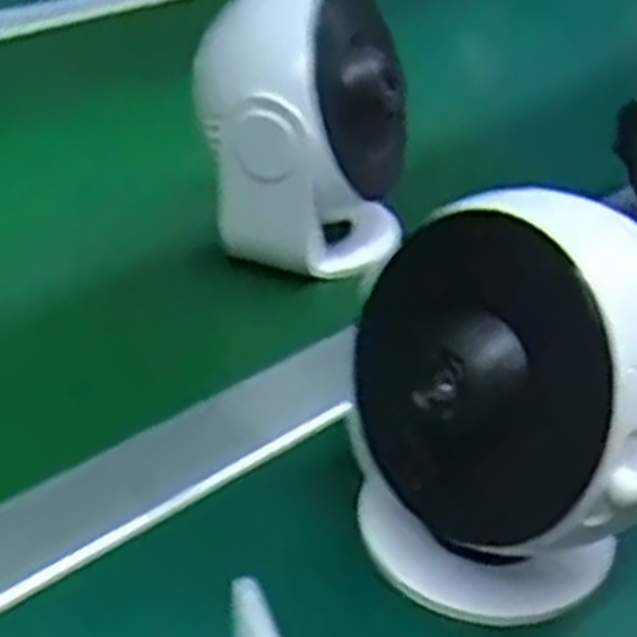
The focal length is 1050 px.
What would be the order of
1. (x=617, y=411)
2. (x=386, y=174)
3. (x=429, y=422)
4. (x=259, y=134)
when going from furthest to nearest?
(x=386, y=174) > (x=259, y=134) > (x=429, y=422) > (x=617, y=411)

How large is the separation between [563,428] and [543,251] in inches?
1.86

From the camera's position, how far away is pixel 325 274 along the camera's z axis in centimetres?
48.0

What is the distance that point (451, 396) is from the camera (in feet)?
0.96

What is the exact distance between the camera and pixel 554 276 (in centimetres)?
27.7

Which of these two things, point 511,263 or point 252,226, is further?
point 252,226

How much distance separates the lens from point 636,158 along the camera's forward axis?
623 millimetres

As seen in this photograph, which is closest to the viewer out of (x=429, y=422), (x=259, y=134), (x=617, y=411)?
(x=617, y=411)

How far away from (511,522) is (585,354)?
56 mm

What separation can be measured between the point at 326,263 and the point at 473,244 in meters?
0.19

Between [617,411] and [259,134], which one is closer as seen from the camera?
[617,411]

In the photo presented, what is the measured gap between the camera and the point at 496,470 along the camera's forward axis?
0.29m

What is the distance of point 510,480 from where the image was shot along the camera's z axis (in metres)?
0.29

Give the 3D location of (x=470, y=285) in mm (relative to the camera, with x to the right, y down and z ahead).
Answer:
(43, -9, 297)

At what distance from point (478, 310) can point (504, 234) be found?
22mm

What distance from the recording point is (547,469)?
28.1 centimetres

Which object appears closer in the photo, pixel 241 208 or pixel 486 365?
pixel 486 365

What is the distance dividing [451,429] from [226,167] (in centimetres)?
20.1

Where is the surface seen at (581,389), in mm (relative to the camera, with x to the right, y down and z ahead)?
(68, 19, 271)

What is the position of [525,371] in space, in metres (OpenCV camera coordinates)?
(0.056, 0.014, 0.281)

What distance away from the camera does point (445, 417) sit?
29.5 cm

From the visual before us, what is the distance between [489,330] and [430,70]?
5.025ft

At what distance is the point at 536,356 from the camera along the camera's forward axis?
280 mm
